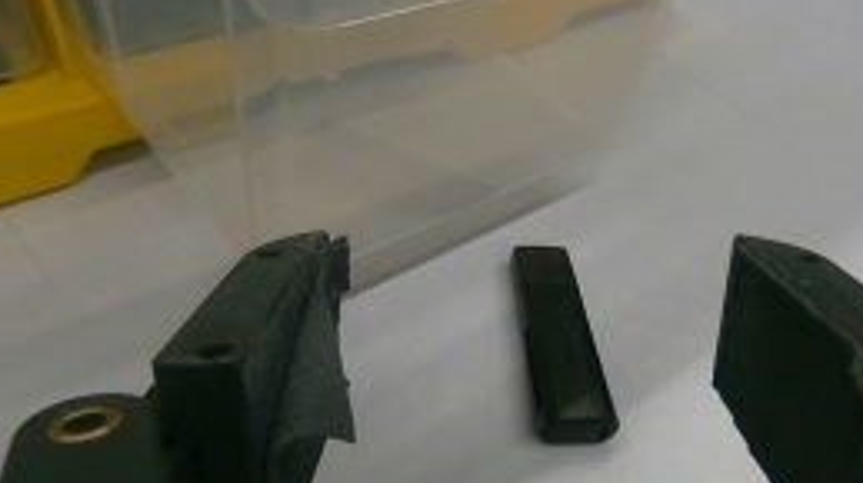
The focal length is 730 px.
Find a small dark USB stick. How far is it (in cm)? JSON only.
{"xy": [574, 411], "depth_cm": 16.7}
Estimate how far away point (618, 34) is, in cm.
17.6
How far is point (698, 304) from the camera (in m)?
0.208
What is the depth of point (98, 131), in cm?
19.3
